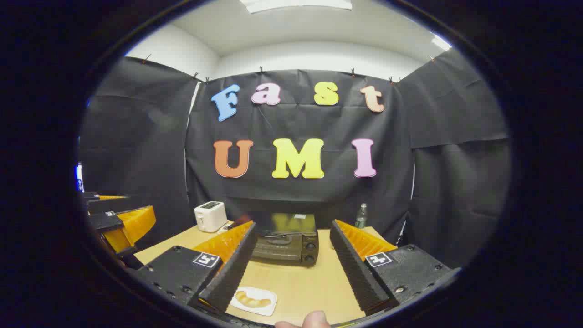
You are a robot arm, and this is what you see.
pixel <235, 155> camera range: 100.6 centimetres
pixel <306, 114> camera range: 99.6 centimetres
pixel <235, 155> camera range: 100.6 centimetres
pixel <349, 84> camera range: 99.0 centimetres
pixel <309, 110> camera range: 99.4 centimetres
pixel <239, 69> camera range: 102.9 centimetres
